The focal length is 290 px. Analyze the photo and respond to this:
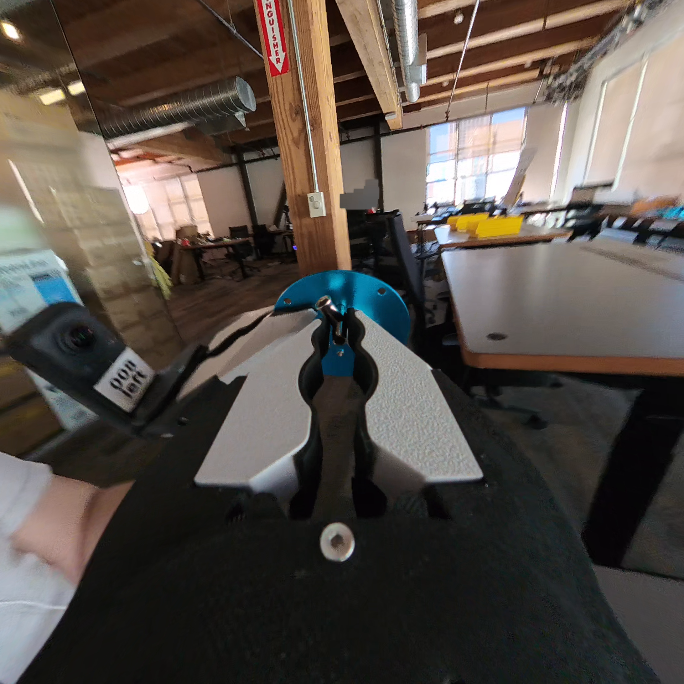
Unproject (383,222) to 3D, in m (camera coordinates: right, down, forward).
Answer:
(0.349, -1.009, 2.431)

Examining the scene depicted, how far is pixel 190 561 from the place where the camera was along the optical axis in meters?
0.048

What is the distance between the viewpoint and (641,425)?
1.914 feet

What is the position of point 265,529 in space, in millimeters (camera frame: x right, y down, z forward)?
(-14, 34, 52)

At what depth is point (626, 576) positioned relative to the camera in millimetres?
256

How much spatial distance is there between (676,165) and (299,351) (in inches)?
276.44

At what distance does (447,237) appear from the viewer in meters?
2.196

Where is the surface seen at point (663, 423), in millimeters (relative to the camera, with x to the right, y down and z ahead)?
(636, 162, 567)

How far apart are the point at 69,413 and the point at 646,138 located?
27.067 ft

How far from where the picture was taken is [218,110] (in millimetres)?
3912

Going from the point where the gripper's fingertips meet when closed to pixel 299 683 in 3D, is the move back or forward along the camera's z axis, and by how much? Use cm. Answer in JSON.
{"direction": "back", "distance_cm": 11.6}

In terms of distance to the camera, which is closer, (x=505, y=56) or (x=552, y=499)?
(x=552, y=499)

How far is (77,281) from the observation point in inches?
69.53

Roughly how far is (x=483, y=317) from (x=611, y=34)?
21.959 feet

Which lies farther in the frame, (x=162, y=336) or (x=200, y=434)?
(x=162, y=336)

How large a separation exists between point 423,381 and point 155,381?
22.5 centimetres

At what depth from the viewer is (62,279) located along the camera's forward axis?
1.687 meters

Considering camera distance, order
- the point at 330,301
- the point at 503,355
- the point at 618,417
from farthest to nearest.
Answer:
the point at 618,417
the point at 503,355
the point at 330,301

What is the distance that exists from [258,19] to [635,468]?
220.5cm

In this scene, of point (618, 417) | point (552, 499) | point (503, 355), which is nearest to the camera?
point (552, 499)

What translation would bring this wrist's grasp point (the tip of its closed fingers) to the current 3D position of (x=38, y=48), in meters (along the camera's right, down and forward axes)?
(-1.780, -1.710, 1.530)

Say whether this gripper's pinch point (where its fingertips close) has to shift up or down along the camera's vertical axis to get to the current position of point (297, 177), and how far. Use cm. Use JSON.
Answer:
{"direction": "up", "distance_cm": 90.9}

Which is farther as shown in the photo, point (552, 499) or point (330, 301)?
point (330, 301)

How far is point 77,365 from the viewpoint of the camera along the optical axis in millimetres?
179

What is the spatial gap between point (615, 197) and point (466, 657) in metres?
3.210

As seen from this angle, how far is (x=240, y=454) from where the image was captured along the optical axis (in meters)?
0.069

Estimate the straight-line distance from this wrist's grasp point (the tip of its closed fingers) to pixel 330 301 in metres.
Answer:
0.015
